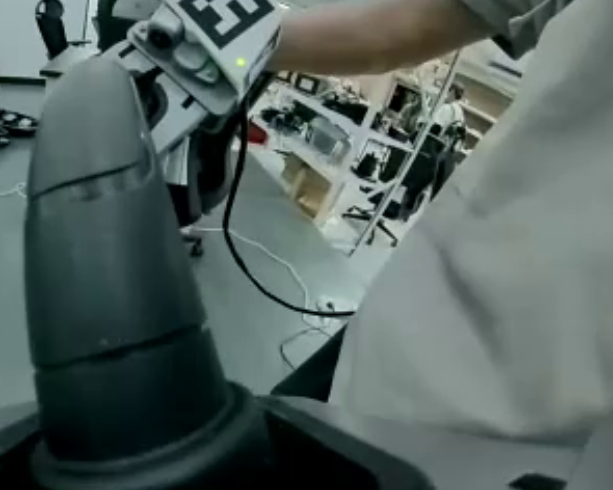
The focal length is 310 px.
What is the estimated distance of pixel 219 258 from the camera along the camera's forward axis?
63.15 inches

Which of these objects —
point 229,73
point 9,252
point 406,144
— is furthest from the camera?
point 406,144

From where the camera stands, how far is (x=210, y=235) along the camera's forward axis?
1.728 metres

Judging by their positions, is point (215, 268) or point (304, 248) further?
point (304, 248)

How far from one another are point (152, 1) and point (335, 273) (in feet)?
5.590

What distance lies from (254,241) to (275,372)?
869mm

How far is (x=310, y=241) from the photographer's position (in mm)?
2191

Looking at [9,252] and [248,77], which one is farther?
[9,252]

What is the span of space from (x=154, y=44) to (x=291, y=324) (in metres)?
1.384

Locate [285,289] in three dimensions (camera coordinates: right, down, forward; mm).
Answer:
(-100, 228, 1653)

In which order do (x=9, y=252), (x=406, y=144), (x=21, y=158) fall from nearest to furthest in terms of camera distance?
(x=9, y=252)
(x=21, y=158)
(x=406, y=144)

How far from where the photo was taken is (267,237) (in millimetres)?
1984

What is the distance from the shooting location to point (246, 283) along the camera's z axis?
1.551 meters

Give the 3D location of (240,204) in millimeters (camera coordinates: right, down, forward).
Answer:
(-448, -285, 2177)

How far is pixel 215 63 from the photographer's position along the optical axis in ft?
0.696

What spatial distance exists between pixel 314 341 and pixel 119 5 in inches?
56.30

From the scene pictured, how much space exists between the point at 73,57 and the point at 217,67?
1600mm

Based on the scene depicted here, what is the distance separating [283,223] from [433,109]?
4.415 ft

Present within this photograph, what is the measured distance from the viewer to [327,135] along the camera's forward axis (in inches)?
102.63

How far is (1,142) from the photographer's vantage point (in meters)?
1.426

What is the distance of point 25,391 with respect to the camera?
632 mm

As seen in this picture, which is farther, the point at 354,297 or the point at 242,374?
the point at 354,297

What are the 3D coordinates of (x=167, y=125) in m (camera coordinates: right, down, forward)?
(-0.097, -0.091, 0.210)
